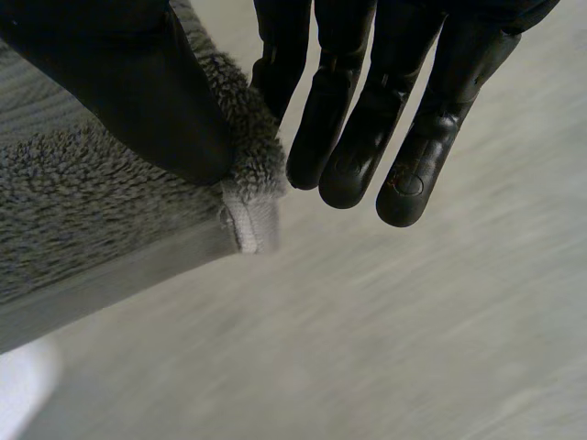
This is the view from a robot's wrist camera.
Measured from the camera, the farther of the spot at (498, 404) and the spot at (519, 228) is the spot at (498, 404).
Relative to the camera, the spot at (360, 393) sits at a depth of 70.3 cm.
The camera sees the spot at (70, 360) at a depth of 66.5 cm.
